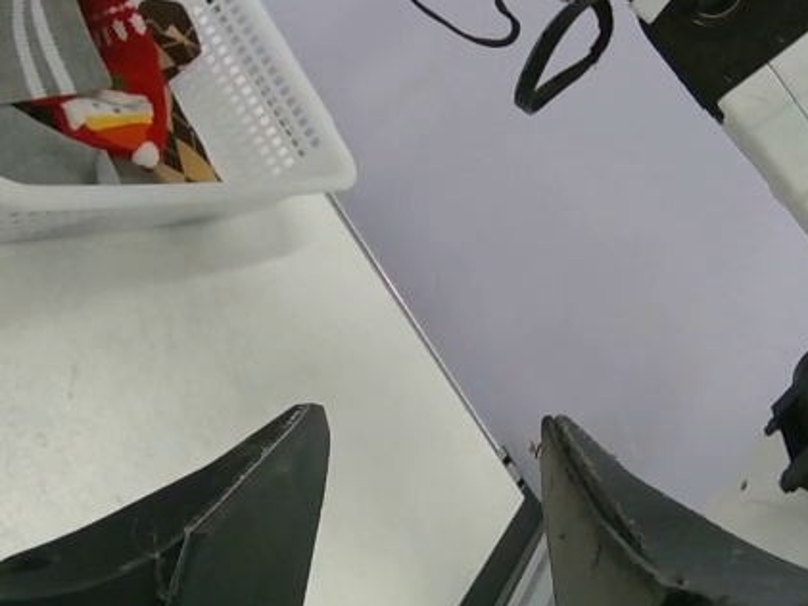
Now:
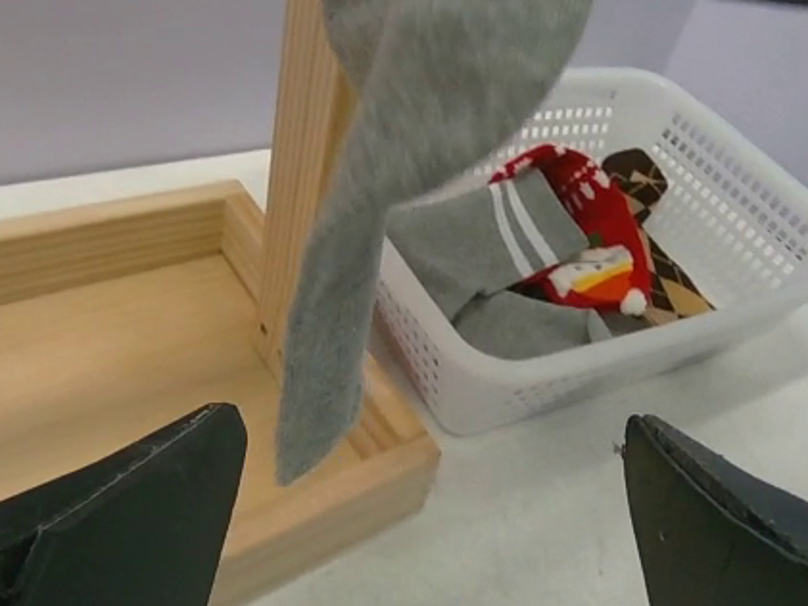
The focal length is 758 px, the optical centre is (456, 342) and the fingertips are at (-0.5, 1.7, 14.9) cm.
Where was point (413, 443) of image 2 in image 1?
out of view
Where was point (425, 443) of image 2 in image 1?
out of view
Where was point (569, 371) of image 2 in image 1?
[70, 205]
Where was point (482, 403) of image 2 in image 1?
out of view
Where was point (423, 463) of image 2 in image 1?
out of view
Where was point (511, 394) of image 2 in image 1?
[4, 214]
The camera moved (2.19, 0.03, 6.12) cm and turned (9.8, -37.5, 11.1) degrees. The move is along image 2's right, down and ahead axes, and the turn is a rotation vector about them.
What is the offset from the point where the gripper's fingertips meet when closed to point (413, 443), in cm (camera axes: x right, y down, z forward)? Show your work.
Same point in image 1: out of view, so can't triangulate
Depth ≈ 36.9 cm
Right of the camera = (x − centre x) × depth ÷ focal length = (413 − 456) × 36.9 ÷ 758 = -2.1 cm
Down from the camera = (y − centre y) × depth ÷ focal length = (443 − 342) × 36.9 ÷ 758 = 4.9 cm
From the fingertips = (right, down, depth) − fingertips = (-2.1, 4.9, 36.9) − (-0.5, 1.7, 14.9) = (-1.6, 3.2, 22.0) cm
If I closed now, would that point be between the fingertips? no
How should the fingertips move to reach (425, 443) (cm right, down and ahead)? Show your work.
Same point in image 1: out of view, so can't triangulate
Depth ≈ 37.0 cm
Right of the camera = (x − centre x) × depth ÷ focal length = (425 − 456) × 37.0 ÷ 758 = -1.5 cm
Down from the camera = (y − centre y) × depth ÷ focal length = (443 − 342) × 37.0 ÷ 758 = 4.9 cm
From the fingertips = (right, down, depth) − fingertips = (-1.5, 4.9, 37.0) − (-0.5, 1.7, 14.9) = (-1.0, 3.2, 22.1) cm
If I closed now, would that point be between the fingertips? no
